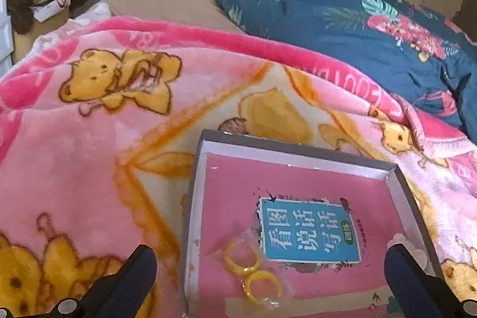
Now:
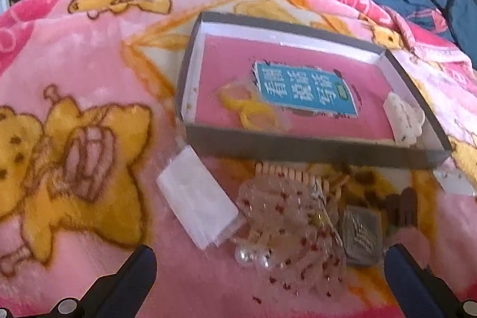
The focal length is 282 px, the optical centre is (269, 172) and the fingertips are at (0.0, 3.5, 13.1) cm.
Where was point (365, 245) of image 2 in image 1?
out of view
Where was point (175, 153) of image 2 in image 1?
out of view
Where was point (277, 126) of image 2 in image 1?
[280, 294]
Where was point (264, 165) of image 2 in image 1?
out of view
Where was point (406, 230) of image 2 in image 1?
out of view
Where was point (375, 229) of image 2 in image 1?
out of view
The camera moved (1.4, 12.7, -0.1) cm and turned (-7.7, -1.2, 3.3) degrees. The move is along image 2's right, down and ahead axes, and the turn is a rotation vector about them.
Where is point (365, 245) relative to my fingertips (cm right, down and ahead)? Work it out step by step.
Same point in image 1: out of view, so can't triangulate
Depth by eye ≈ 19.9 cm
Right of the camera ≈ 7.3 cm
Down from the camera ≈ 5.6 cm
Offset = (right, down, depth) - fingertips = (7.3, 5.6, 19.9) - (0.0, 3.5, 13.1) = (7.3, 2.1, 6.8) cm
Would the fingertips close on that exact spot? no
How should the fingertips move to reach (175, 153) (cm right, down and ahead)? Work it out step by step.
Same point in image 1: out of view, so can't triangulate
Depth by eye ≈ 23.6 cm
Right of the camera ≈ -8.1 cm
Down from the camera ≈ -1.6 cm
Offset = (right, down, depth) - fingertips = (-8.1, -1.6, 23.6) - (0.0, 3.5, 13.1) = (-8.1, -5.1, 10.5) cm
Would the fingertips close on that exact spot? no
